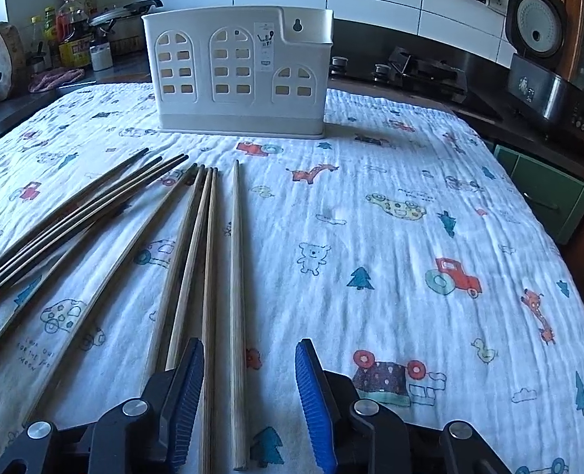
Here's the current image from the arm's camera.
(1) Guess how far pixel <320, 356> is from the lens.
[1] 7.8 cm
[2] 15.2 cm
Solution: 2
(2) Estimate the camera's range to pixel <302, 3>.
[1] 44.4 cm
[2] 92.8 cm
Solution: 2
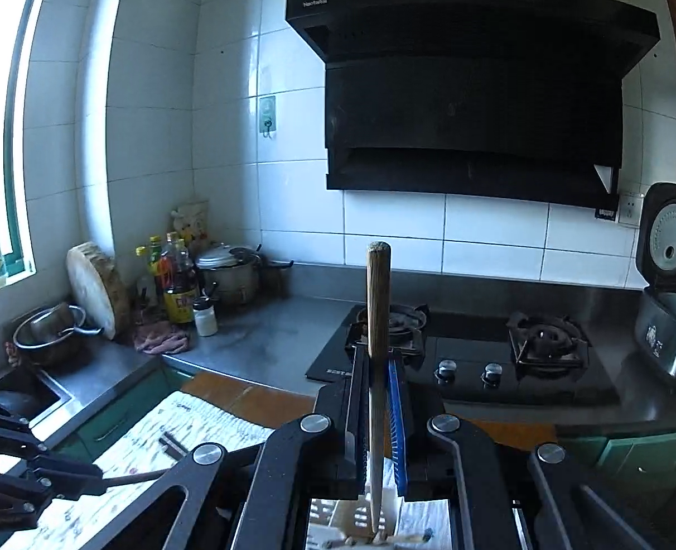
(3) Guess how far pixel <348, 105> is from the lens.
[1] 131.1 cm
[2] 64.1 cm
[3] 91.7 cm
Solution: 3
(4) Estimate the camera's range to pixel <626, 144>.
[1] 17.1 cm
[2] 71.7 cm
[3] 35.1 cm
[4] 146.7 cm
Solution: 2
